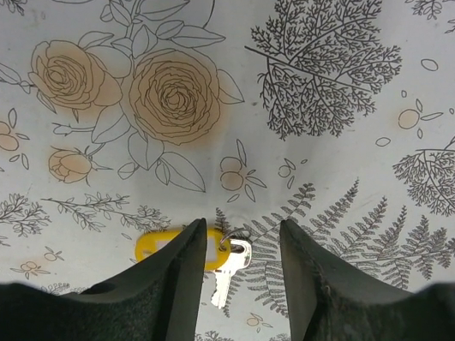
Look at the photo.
Could the gripper sweep through the whole right half of the photo and hit the yellow tag @ (152, 242)? Answer in JSON. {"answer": "no"}
Spin the picture a full turn in its own plane. Which side of the silver key @ (239, 260) is the yellow tag @ (152, 242) on then, left or right? Answer in JSON. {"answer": "left"}
